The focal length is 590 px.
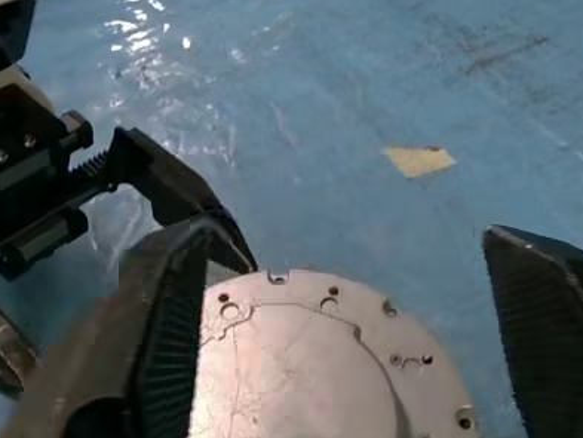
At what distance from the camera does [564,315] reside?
7.8 cm

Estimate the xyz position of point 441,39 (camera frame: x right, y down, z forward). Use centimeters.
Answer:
(8.3, -10.0, 32.0)

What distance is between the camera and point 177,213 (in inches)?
8.04

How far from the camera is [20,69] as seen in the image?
0.637 feet

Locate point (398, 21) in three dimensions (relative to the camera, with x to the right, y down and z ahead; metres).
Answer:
(0.063, -0.117, 0.341)

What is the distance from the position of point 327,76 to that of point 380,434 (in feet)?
0.706

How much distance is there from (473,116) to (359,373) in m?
0.162

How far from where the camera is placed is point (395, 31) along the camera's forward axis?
1.095 ft

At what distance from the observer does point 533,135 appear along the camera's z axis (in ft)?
0.842

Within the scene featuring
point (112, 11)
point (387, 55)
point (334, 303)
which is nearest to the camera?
point (334, 303)

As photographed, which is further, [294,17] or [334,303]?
[294,17]

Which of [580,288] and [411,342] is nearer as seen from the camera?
[580,288]

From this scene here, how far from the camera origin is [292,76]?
322 millimetres

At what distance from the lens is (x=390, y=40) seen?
32.8 cm

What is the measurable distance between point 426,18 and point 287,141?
0.127 meters

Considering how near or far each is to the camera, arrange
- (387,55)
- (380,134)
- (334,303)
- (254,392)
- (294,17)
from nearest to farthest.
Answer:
(254,392) < (334,303) < (380,134) < (387,55) < (294,17)

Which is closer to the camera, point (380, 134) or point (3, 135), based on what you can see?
point (3, 135)

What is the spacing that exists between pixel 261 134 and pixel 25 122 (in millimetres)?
127

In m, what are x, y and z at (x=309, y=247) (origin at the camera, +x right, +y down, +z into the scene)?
(0.007, 0.011, 0.236)

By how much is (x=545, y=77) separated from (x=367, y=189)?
110 millimetres

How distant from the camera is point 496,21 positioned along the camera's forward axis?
0.323m

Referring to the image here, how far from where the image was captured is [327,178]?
0.261 meters
